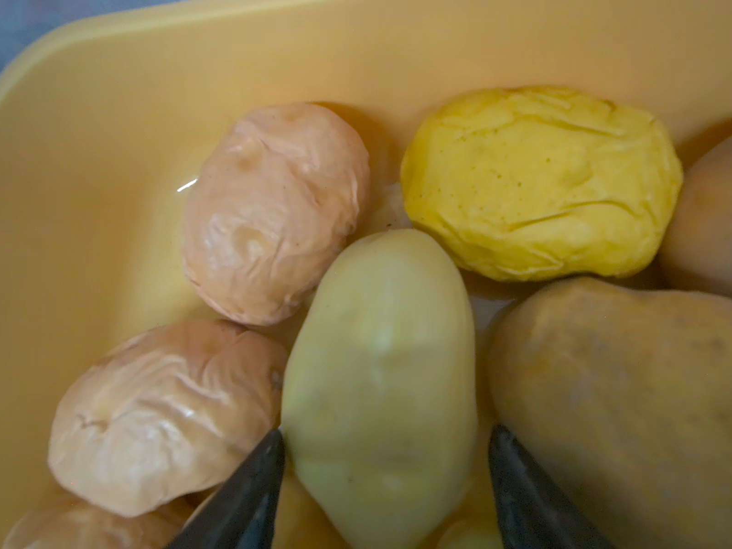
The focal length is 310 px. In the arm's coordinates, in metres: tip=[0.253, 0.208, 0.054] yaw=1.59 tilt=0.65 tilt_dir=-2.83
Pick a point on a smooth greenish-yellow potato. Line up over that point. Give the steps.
Smooth greenish-yellow potato: at (376, 332)
Where the gripper would land: (391, 445)
Offset right in the picture ≈ 0.001 m
Offset up in the picture ≈ 0.033 m
Picture right, in the arm's axes = (cos(yaw), sin(yaw)) = (cos(1.59), sin(1.59)) = (-0.019, 1.000)
Picture up, in the arm's axes = (-sin(yaw), cos(yaw)) = (-1.000, -0.019)
Move = offset right × picture right + offset up × picture up = 0.001 × (-0.019, 1.000) + 0.033 × (-1.000, -0.019) = (-0.033, 0.000) m
New position = tip + move = (0.253, 0.208) + (-0.033, 0.000) = (0.220, 0.208) m
Distance to move = √((-0.033)² + 0.000²) = 0.033 m
Already lined up (within 0.02 m)? 0.033 ≥ 0.02, so no
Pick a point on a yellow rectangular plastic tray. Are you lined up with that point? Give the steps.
Yellow rectangular plastic tray: at (63, 191)
Where the gripper would land: (391, 445)
Offset right in the picture ≈ -0.127 m
Offset up in the picture ≈ 0.082 m
Picture right, in the arm's axes = (cos(yaw), sin(yaw)) = (cos(1.59), sin(1.59)) = (-0.019, 1.000)
Picture up, in the arm's axes = (-sin(yaw), cos(yaw)) = (-1.000, -0.019)
Move = offset right × picture right + offset up × picture up = -0.127 × (-0.019, 1.000) + 0.082 × (-1.000, -0.019) = (-0.080, -0.129) m
New position = tip + move = (0.253, 0.208) + (-0.080, -0.129) = (0.173, 0.079) m
Distance to move = √((-0.080)² + (-0.129)²) = 0.152 m
Lined up (within 0.02 m)? 0.152 ≥ 0.02, so no
